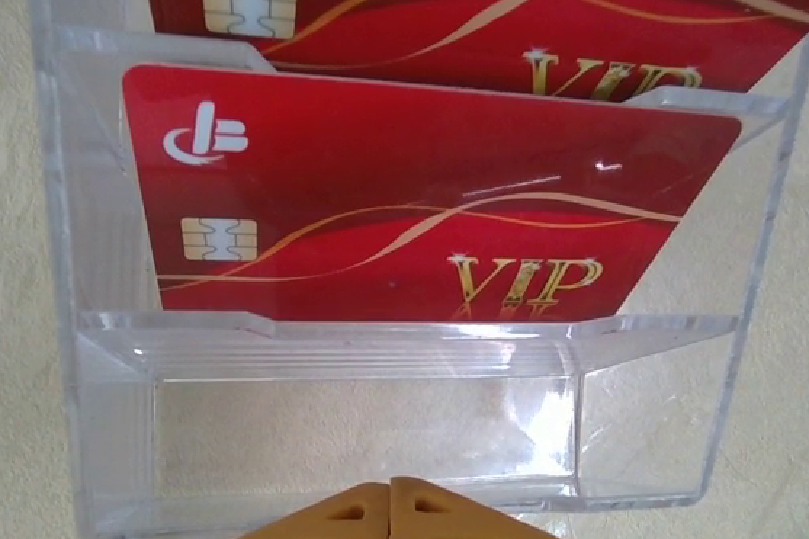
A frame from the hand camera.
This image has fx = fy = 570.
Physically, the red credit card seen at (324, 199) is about 83 millimeters in length.
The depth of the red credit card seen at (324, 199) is 81 millimeters.
